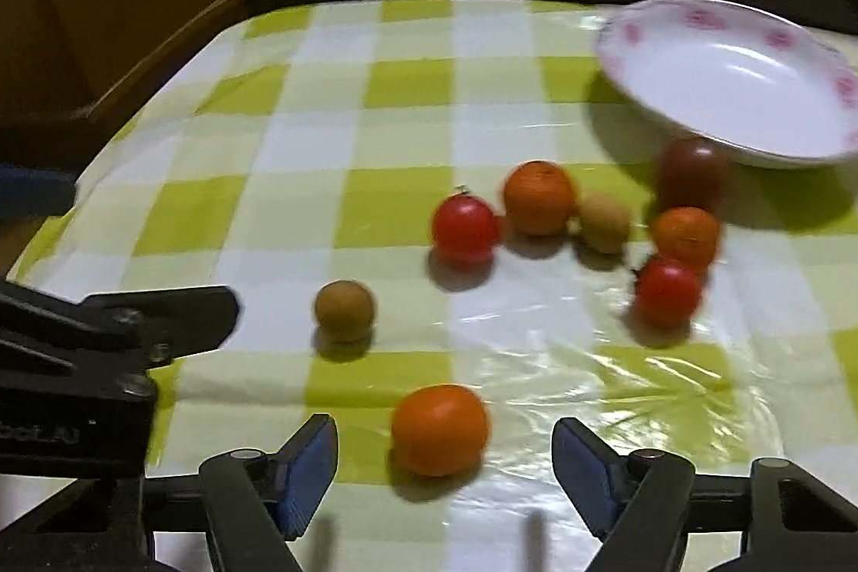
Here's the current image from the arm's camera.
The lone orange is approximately 0.03 meters in width.
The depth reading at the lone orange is 0.17 meters.
